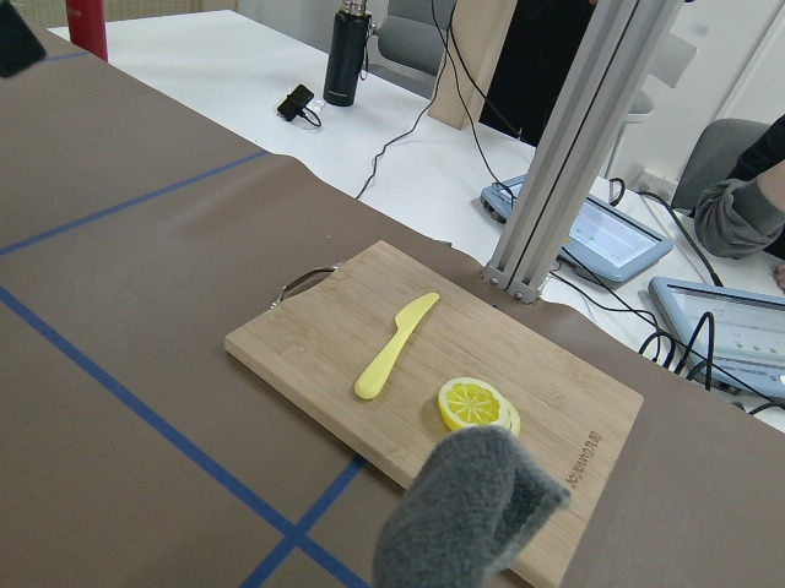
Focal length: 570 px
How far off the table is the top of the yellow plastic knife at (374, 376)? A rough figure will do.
0.02 m

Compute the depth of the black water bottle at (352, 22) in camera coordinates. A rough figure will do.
1.14 m

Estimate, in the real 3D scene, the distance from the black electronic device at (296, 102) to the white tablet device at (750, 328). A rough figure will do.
0.90 m

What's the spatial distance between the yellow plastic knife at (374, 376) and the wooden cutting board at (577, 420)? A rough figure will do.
0.19 m

